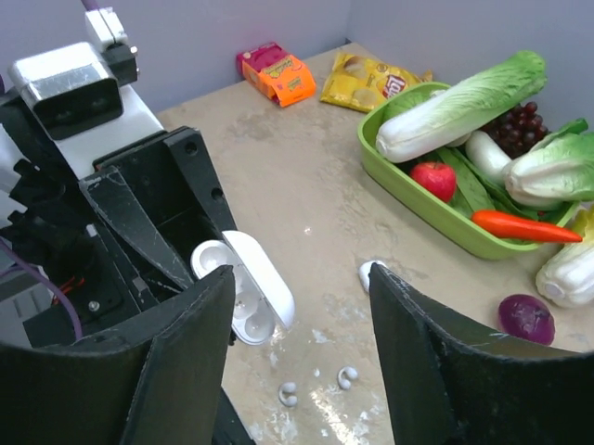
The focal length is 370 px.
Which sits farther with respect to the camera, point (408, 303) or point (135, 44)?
point (135, 44)

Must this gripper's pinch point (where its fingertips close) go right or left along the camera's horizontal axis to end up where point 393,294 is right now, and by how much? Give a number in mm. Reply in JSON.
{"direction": "right", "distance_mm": 27}

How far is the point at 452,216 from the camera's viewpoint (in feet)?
1.79

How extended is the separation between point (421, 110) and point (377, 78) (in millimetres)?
284

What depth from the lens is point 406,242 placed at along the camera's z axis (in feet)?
1.97

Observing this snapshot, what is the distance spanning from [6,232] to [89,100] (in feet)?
0.98

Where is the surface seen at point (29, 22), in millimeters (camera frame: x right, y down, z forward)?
(-409, -306, 537)

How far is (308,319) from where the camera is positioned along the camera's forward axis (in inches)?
20.19

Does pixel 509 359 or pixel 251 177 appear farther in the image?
pixel 251 177

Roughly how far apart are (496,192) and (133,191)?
561 millimetres

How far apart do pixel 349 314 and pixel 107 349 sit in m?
0.48

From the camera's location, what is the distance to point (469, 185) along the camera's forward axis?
60.6cm

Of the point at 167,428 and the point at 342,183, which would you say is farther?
the point at 342,183

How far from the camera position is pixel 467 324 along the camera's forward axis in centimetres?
8.4

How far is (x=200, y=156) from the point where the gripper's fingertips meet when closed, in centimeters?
11.7

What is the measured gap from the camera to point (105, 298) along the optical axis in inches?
19.30

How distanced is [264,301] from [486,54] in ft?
2.33

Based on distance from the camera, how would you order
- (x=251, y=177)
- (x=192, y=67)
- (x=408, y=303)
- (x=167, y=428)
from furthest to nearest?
1. (x=192, y=67)
2. (x=251, y=177)
3. (x=408, y=303)
4. (x=167, y=428)

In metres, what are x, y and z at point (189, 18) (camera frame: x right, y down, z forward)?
(-0.215, -0.395, 0.679)

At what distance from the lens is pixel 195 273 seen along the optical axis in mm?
208

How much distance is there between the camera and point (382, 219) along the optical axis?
2.040 feet

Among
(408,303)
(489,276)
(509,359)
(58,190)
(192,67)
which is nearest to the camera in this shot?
(509,359)

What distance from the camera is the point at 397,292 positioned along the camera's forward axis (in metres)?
0.11

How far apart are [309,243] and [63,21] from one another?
0.52m

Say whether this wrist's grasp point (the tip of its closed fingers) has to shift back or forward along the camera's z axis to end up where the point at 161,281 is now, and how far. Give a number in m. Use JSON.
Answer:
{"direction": "forward", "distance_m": 0.078}

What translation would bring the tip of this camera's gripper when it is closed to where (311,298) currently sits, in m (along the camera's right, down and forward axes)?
(0.012, 0.085, 0.381)

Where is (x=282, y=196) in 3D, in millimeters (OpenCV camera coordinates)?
(-38, -55, 634)
